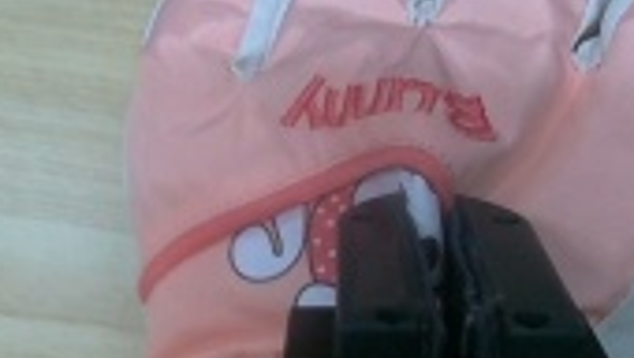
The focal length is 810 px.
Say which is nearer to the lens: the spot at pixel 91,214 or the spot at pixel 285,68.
spot at pixel 285,68

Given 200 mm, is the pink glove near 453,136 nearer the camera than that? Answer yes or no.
Yes.

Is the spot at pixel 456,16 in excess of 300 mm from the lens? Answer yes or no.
No.

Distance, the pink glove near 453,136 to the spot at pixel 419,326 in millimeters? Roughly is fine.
48

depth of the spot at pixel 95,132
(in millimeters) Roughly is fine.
167

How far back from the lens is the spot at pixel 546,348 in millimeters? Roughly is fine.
74

